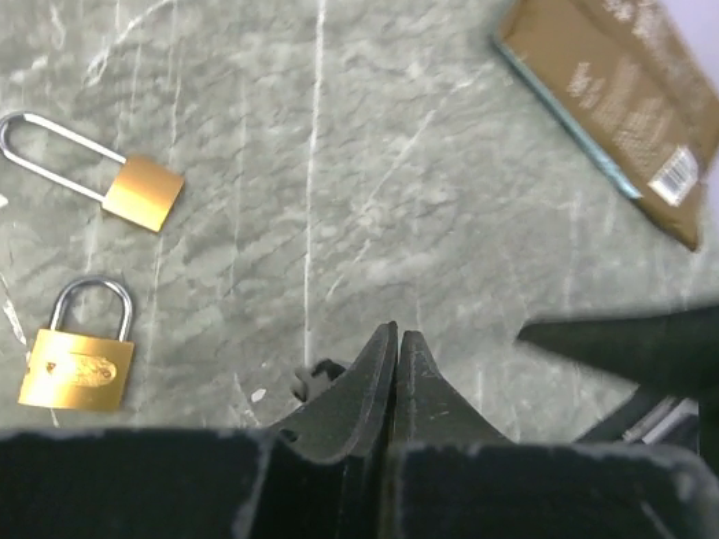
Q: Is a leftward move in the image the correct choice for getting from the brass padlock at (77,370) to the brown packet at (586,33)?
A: no
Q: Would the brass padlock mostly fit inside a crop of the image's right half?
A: no
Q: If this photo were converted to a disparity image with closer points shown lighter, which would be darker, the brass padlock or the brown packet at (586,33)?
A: the brown packet
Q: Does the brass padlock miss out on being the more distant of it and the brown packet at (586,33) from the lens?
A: yes
